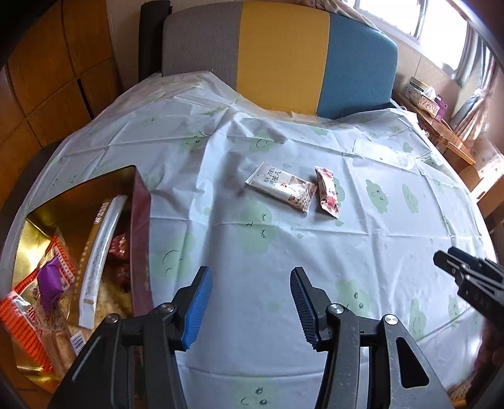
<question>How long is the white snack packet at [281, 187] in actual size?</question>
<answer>86 mm</answer>
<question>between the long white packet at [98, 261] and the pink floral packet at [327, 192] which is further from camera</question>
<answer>the pink floral packet</answer>
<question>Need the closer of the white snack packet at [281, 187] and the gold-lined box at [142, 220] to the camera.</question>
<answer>the gold-lined box</answer>
